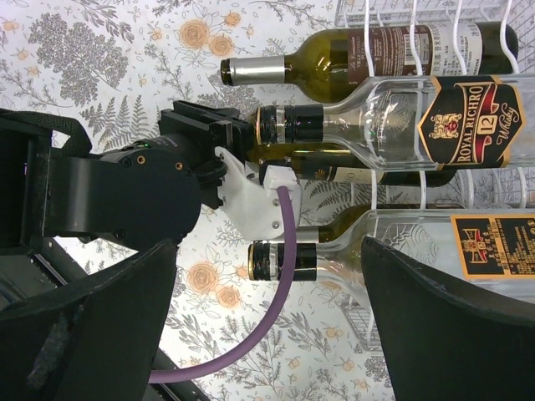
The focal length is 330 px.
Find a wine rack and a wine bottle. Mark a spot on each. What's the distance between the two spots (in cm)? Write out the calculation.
Wine rack: at (512, 190), depth ~ 40.6 cm
Wine bottle: at (402, 123), depth ~ 21.7 cm
Offset in the image plane ~ 21.8 cm
Depth offset = 40.6 - 21.7 = 18.9 cm
Distance = sqrt(offset in the image plane**2 + depth offset**2) = sqrt(21.8**2 + 18.9**2) = 28.9 cm
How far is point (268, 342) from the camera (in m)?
0.42
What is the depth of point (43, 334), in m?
0.06
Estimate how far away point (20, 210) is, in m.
0.19
